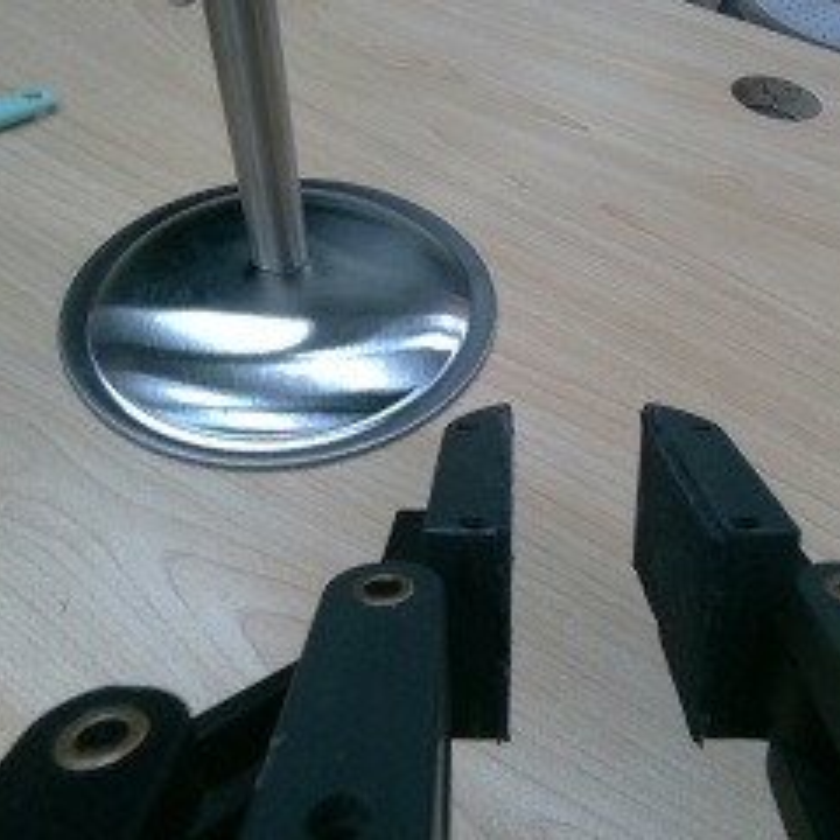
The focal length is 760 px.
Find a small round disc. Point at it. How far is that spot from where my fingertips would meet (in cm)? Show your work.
Where the fingertips would meet: at (572, 477), depth ≈ 11.2 cm
Small round disc: at (253, 369), depth ≈ 23.9 cm
Forward = object depth − fingertip depth = 23.9 − 11.2 = 12.7 cm
Right of the fingertips ≈ -9.0 cm
Down from the fingertips ≈ -2.5 cm
Total distance = √(forward² + right² + down²) = √(12.7² + (-9.0)² + (-2.5)²) = 15.8 cm
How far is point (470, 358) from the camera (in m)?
0.256
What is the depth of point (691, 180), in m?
0.346
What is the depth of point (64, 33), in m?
0.378
